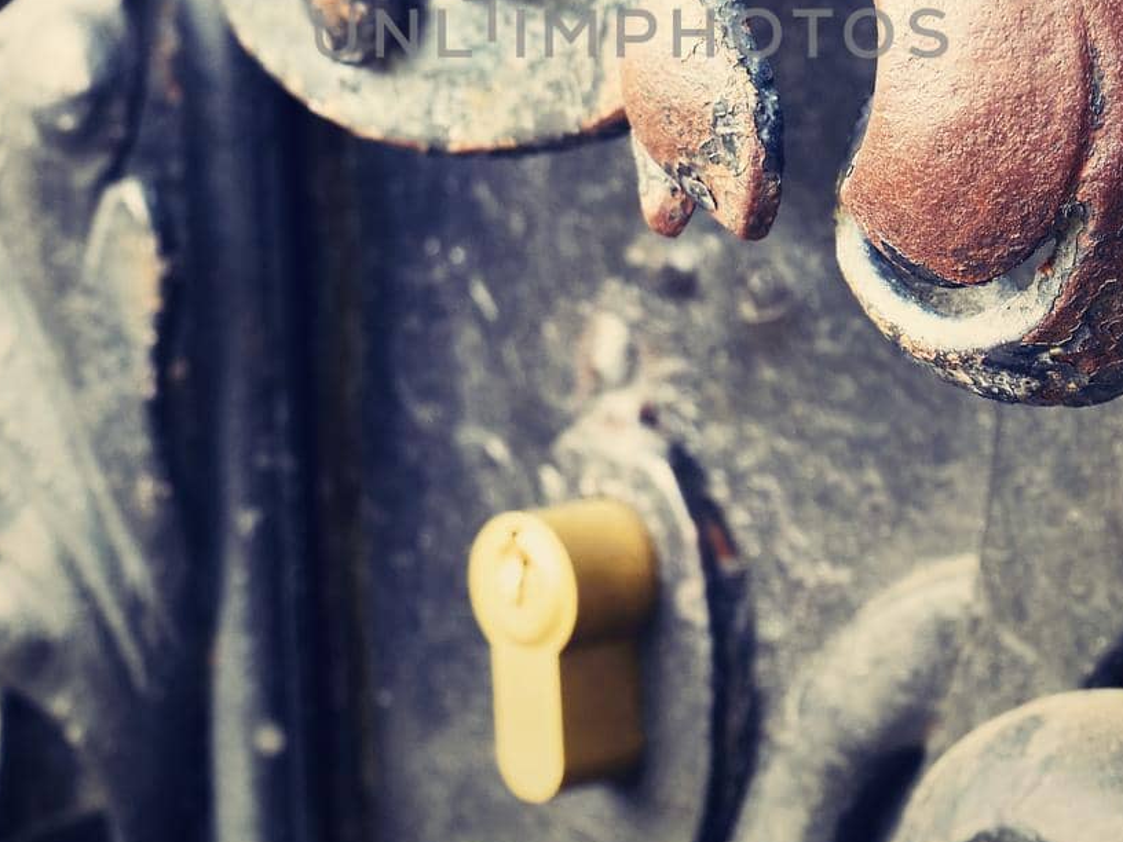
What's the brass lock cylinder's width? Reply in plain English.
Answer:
0.7 inches wide.
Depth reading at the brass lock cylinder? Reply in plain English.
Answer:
I'd estimate 15.5 inches.
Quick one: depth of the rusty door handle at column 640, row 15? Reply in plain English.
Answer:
I'd estimate 12.5 inches.
